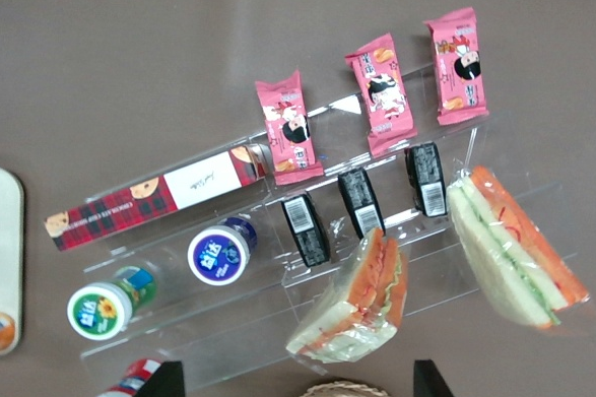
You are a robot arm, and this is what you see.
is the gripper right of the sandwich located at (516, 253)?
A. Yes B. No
B
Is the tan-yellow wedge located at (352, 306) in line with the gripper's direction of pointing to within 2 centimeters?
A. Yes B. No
B
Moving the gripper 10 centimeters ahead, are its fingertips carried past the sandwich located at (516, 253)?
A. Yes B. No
B
